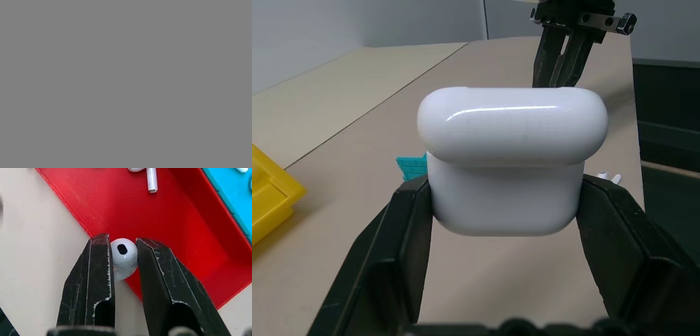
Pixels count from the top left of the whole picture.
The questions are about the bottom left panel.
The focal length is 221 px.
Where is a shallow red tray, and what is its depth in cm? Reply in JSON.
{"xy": [178, 219], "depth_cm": 14.8}
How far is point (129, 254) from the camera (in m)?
0.097
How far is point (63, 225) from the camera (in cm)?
14.3
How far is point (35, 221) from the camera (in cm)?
14.2
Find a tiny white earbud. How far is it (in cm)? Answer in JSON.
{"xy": [122, 256], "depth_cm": 9.5}
